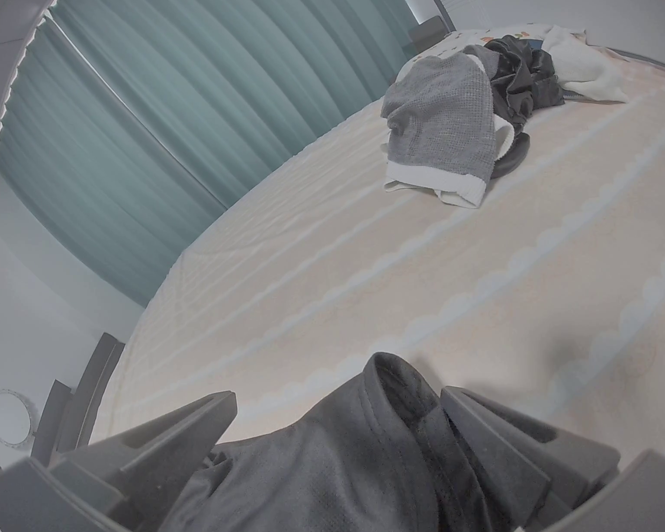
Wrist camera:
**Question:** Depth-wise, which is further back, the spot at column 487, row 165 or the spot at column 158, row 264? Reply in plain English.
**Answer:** The spot at column 158, row 264, it's more distant.

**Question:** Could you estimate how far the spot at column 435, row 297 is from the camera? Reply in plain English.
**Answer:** It's roughly 15.1 centimetres from the lens.

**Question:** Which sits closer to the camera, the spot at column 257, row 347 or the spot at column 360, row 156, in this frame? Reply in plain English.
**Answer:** The spot at column 257, row 347, by the look of it.

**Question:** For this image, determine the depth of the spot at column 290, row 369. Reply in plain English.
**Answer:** 18.3 centimetres or so.

